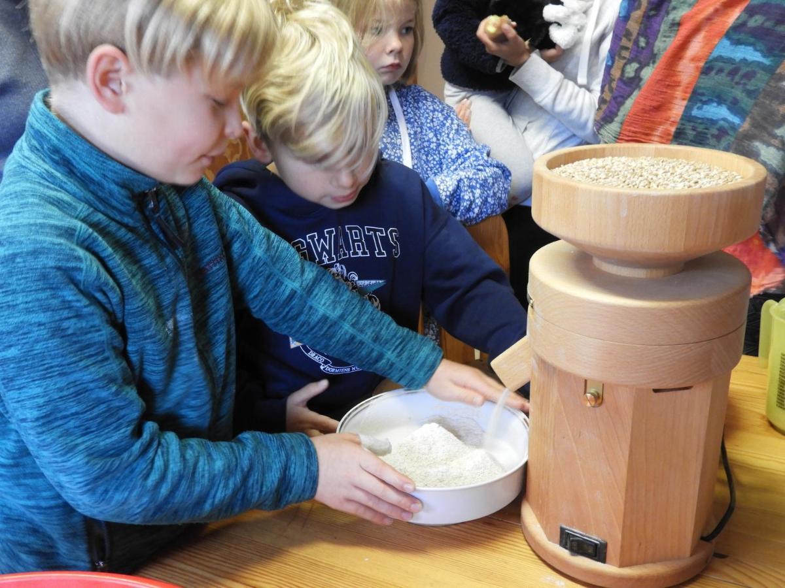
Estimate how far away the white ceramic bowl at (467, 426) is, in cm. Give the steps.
Edges: (338, 430), (528, 430)
True size ≈ 23.7 cm
Size in the image = 528 - 338 = 190 px
Focal length ≈ 720 px
Depth = focal length × true size / size in the image = 720 × 23.7 / 190 = 89.8 cm
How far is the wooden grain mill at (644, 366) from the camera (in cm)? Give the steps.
Edges: (644, 143), (588, 583)
True size ≈ 39.1 cm
Size in the image = √((644 - 588)² + (583 - 143)²) = 444 px
Depth = focal length × true size / size in the image = 720 × 39.1 / 444 = 63.4 cm
